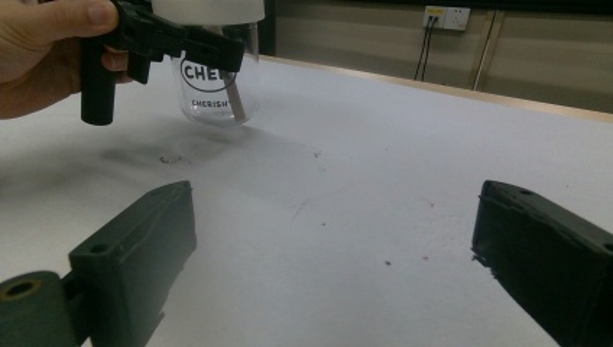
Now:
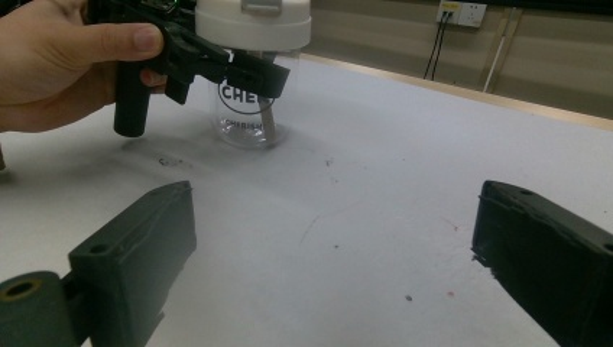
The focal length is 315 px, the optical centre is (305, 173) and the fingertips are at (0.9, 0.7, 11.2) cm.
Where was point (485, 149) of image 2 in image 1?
[467, 139]
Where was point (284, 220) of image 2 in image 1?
[274, 206]
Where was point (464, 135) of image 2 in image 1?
[447, 127]
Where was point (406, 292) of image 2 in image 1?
[398, 276]
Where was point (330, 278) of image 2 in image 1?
[321, 259]
